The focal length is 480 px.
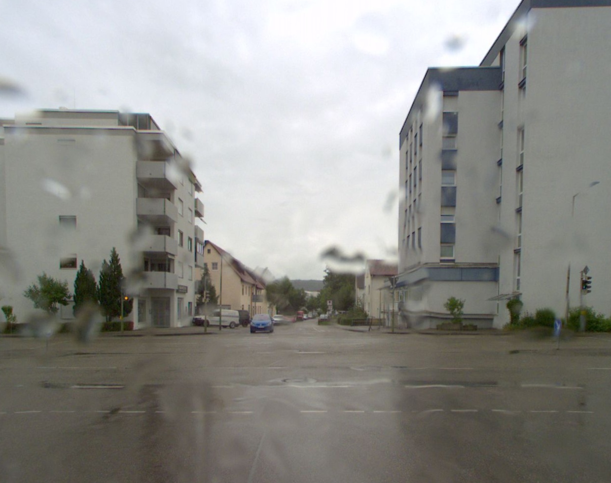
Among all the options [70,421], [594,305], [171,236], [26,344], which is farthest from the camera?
[171,236]

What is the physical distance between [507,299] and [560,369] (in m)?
20.9

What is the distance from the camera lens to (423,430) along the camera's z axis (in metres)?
6.81

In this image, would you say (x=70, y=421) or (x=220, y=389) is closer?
(x=70, y=421)

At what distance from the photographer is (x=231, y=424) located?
299 inches

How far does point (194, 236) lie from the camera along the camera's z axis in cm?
4869

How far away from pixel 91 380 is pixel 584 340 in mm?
23016

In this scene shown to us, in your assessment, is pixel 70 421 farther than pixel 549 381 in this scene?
No

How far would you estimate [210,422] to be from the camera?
766cm

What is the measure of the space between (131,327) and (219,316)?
13.0m

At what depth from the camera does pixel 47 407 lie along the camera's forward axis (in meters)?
9.35

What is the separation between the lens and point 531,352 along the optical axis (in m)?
19.0

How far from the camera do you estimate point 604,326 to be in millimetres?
28561

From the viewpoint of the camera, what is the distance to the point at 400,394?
34.1ft

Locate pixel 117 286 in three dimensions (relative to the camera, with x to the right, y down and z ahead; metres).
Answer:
(-13.28, 3.22, 33.48)

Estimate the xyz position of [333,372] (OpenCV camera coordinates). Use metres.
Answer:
(0.88, 4.01, 14.43)

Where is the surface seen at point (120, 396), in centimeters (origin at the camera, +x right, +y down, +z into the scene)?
(-428, 351, 1052)

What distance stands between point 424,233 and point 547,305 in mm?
10790

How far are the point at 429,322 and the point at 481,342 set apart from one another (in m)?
13.7

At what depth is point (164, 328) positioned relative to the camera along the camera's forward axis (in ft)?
122

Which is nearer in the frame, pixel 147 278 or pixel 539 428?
pixel 539 428

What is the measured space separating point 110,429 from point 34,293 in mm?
29976

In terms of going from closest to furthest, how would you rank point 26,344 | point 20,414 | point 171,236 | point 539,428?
point 539,428, point 20,414, point 26,344, point 171,236
